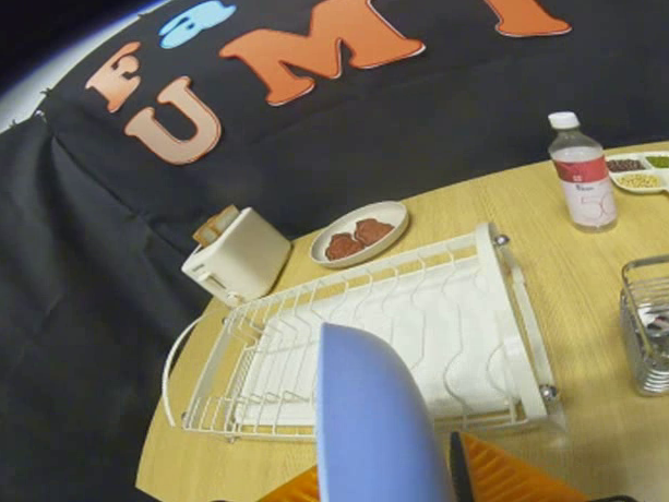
Find the distance between the point at (240, 362) and the camera. I need it in m.
0.54 meters
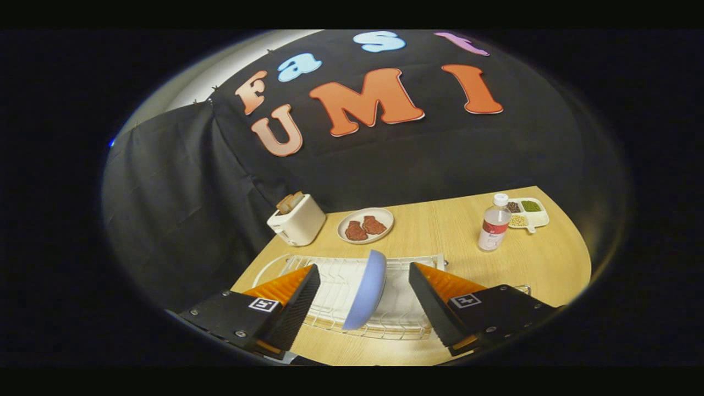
Find the distance between the white toaster at (296, 220) and the camera. I need it in m.
0.57 meters
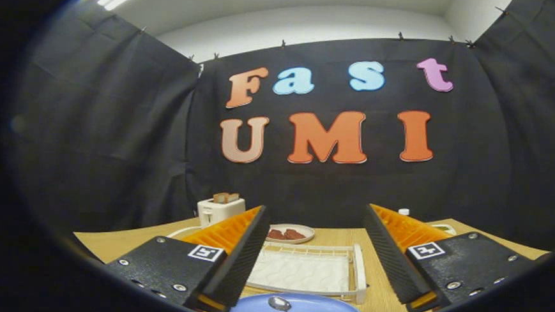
Find the distance between the white dish rack at (304, 272) and the camera. I need it in m.
0.46 meters
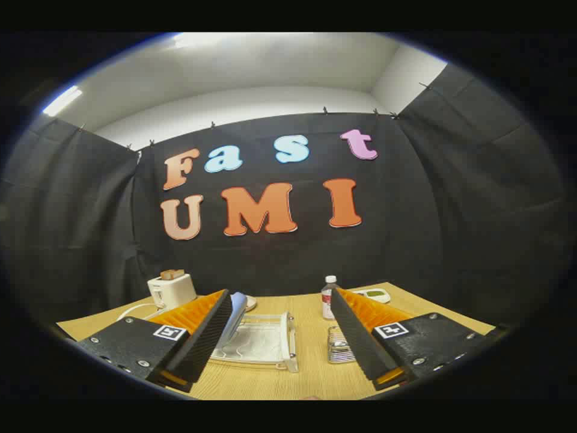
Find the distance between the point at (251, 98) and the camera. I need it in m.
1.36 meters
